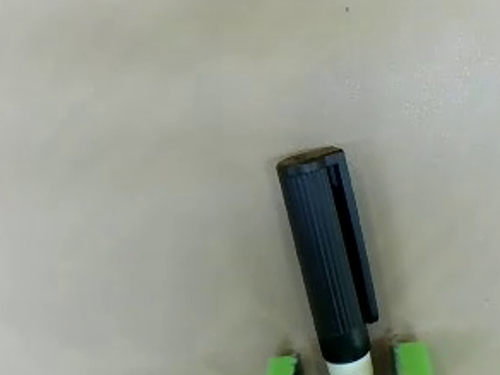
| width (the black cap) | 1.6 cm |
| the black cap span | 5.2 cm |
